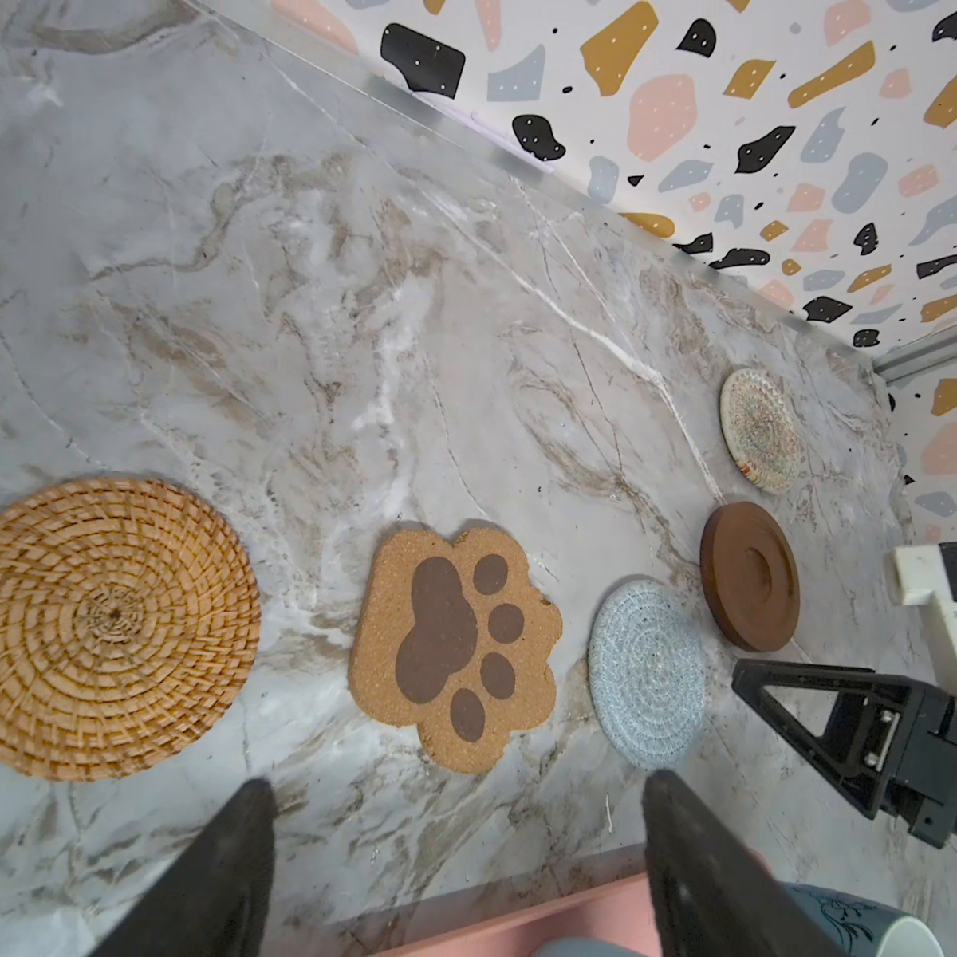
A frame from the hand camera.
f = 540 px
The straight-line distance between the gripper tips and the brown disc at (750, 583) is 39.5 cm.
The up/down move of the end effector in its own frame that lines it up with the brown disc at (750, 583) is 15.0 cm down.
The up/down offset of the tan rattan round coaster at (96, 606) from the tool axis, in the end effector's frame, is 3.7 cm down.
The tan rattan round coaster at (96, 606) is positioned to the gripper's left.
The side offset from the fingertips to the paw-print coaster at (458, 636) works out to 0.4 cm right.
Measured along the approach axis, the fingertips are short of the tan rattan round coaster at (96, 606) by 10.8 cm.
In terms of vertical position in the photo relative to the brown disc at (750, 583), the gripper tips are further down.
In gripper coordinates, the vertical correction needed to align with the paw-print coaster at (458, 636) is 9.4 cm down.
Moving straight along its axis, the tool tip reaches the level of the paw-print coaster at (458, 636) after 15.9 cm.
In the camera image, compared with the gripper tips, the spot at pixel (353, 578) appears higher.
